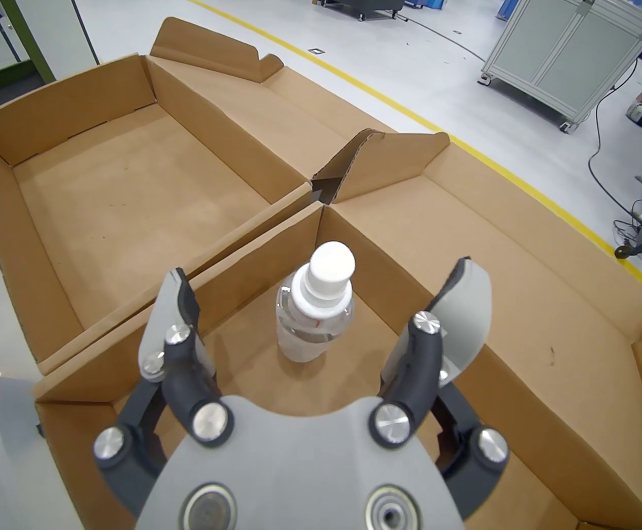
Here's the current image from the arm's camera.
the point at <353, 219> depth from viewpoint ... 19 cm
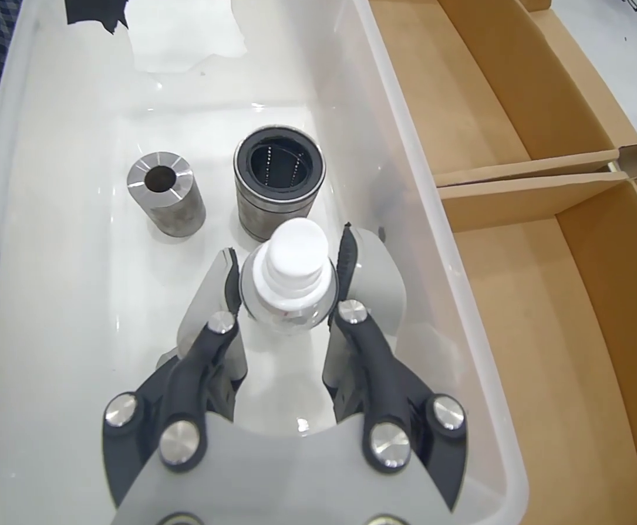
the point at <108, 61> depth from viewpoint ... 17 cm
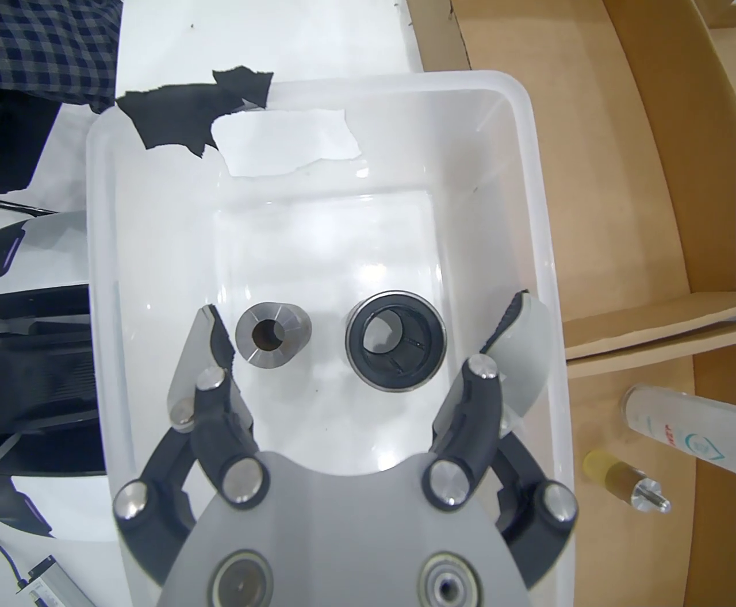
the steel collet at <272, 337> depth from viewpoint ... 16 cm
